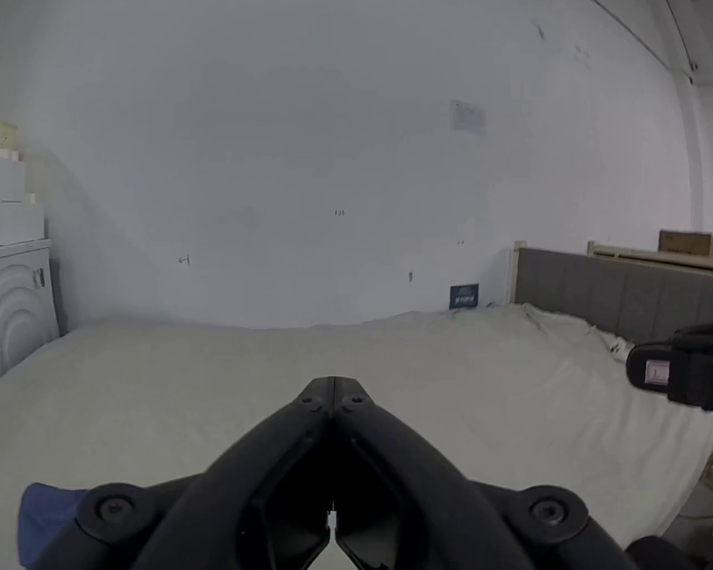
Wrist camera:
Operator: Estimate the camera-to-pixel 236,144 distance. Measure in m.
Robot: Depth: 1.118 meters.
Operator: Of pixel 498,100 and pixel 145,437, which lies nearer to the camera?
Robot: Closer: pixel 145,437
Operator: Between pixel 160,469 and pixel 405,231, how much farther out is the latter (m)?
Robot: Pixel 405,231 is 0.977 meters farther back.
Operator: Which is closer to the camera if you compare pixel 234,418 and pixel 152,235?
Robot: It's pixel 234,418.
